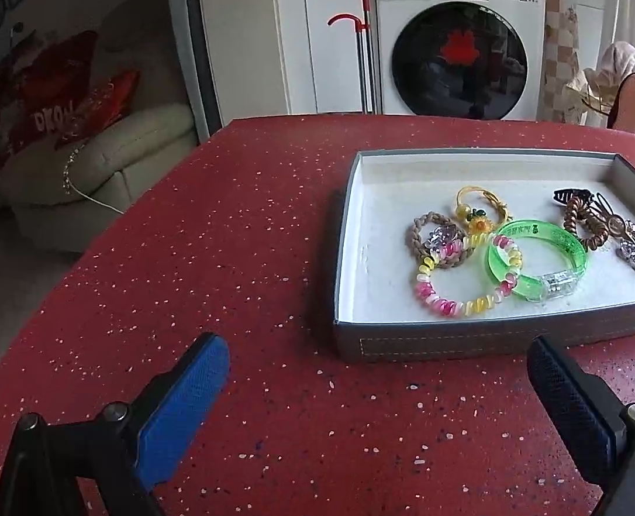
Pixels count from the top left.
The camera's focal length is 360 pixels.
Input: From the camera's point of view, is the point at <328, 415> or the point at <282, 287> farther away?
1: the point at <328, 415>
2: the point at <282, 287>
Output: 2
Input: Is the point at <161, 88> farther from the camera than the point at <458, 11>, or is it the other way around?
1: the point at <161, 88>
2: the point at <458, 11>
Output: 1
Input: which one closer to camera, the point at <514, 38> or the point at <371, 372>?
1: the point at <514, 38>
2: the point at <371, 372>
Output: 2
